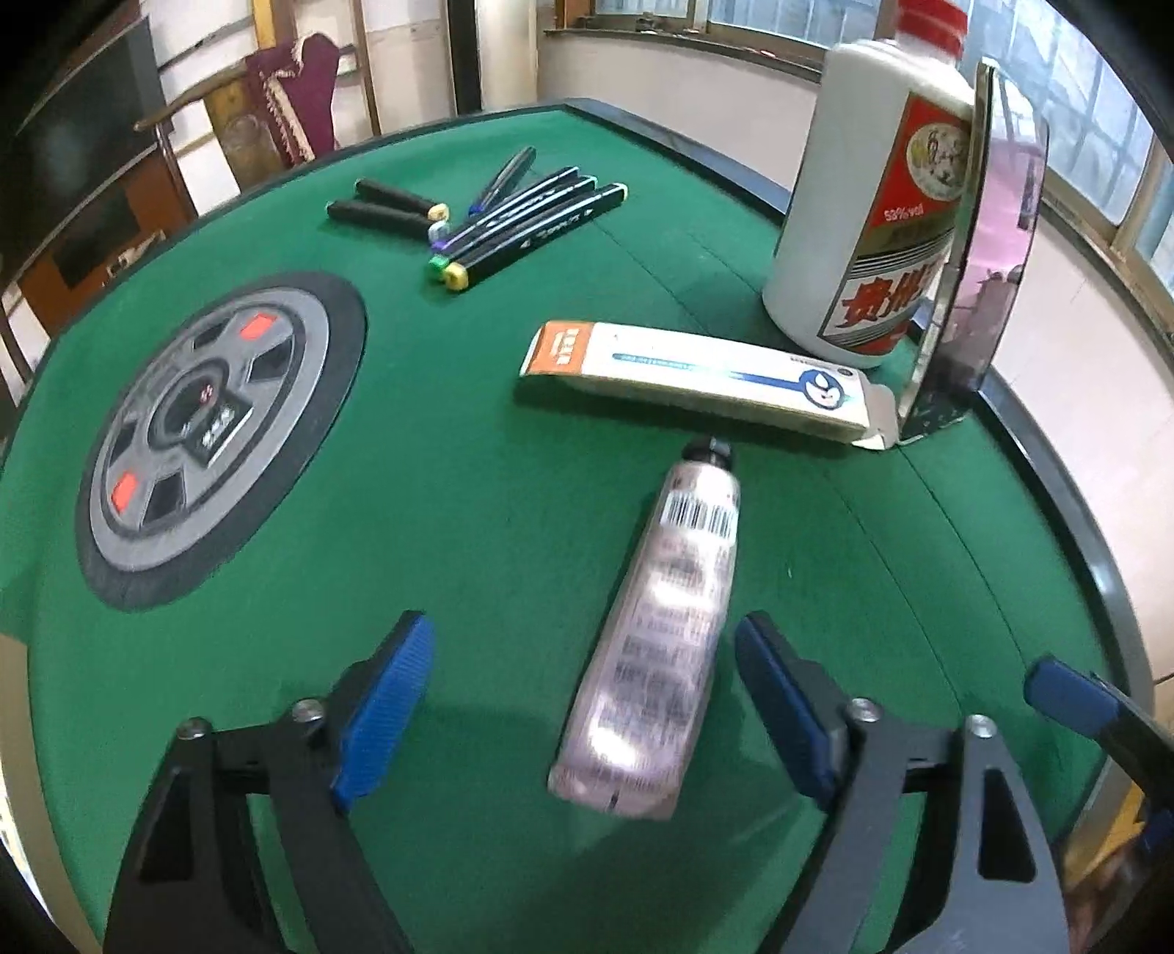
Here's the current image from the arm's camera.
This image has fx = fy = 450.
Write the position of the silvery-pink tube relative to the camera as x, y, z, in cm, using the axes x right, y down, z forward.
(1.9, 4.2, 11.7)
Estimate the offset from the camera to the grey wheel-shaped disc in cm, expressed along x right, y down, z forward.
(-19.3, -3.8, 16.7)
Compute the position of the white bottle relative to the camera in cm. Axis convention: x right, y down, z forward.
(10.7, -10.6, 12.2)
